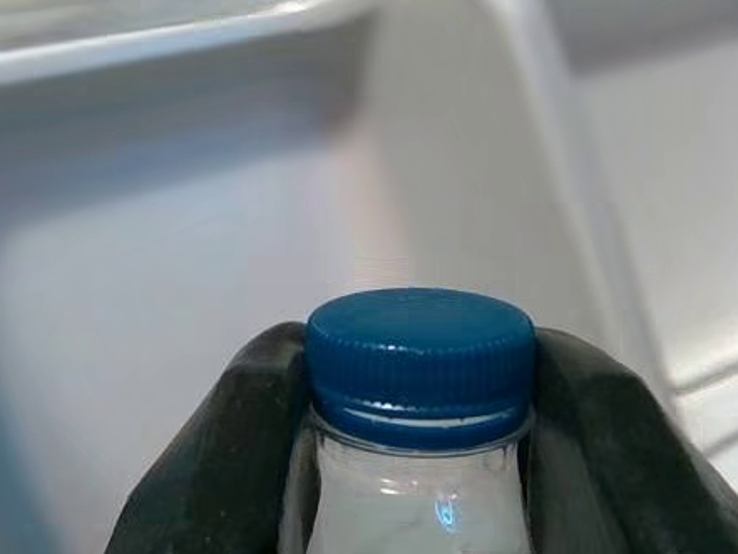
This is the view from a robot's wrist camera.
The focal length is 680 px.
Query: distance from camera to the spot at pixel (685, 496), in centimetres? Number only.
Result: 6.2
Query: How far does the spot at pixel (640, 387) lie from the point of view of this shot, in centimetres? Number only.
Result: 8.0
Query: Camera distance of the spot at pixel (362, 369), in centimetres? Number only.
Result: 7.8
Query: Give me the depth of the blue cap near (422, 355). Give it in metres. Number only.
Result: 0.077
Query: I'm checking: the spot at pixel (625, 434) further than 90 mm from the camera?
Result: Nope
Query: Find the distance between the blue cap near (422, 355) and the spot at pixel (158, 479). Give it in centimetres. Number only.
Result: 3.1
